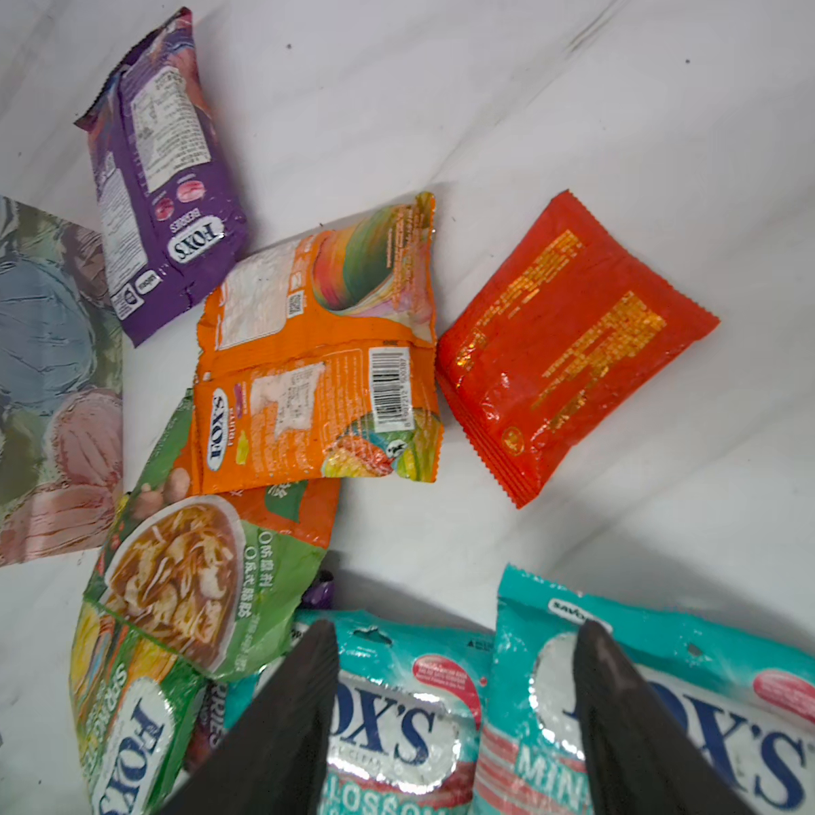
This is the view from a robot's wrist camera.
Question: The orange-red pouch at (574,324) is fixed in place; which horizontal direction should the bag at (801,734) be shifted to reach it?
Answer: left

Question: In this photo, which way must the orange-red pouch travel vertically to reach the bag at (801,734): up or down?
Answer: down

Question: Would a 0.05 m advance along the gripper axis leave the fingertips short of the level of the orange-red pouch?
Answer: yes

